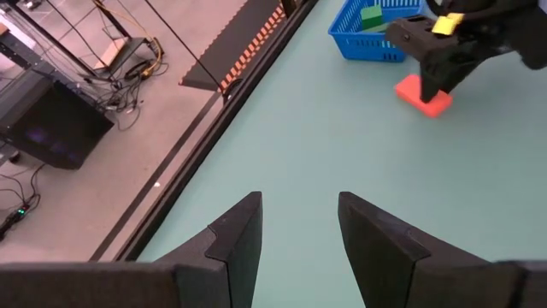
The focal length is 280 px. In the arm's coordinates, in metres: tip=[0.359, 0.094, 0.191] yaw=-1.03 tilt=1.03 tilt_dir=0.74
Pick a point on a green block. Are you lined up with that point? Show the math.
Green block: pixel (371, 17)
Where the gripper would land, going straight down: (353, 296)
Offset right in the image ≈ 0.093 m
Offset up in the image ≈ 0.367 m
Image right, in the arm's axes = (cos(yaw), sin(yaw)) = (cos(-1.03), sin(-1.03)) = (0.515, -0.857)
Image up, in the arm's axes = (-sin(yaw), cos(yaw)) = (0.857, 0.515)
Move = offset right × image right + offset up × image up = 0.093 × (0.515, -0.857) + 0.367 × (0.857, 0.515) = (0.362, 0.109) m
New position = tip + move = (0.359, 0.094) + (0.362, 0.109) = (0.721, 0.203) m
Distance to move = √(0.362² + 0.109²) = 0.378 m
Lined up (within 0.02 m)? 0.378 ≥ 0.02, so no
